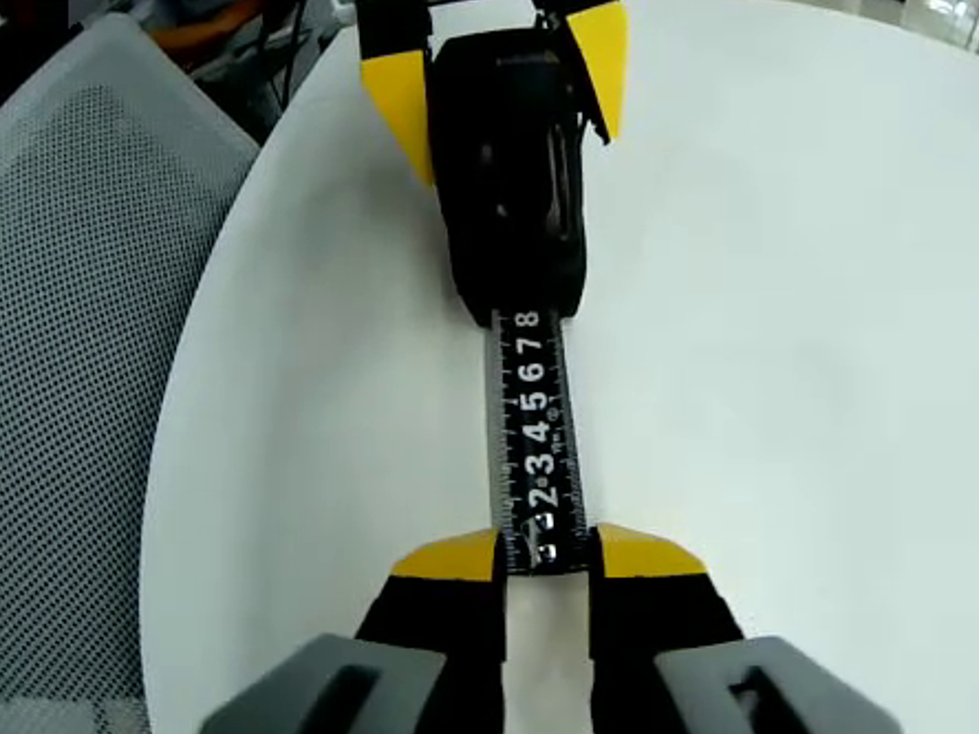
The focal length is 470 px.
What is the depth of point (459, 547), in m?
0.093
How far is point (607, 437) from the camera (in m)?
0.147
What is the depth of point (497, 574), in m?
0.087
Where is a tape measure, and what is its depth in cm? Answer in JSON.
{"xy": [543, 527], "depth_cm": 11.7}
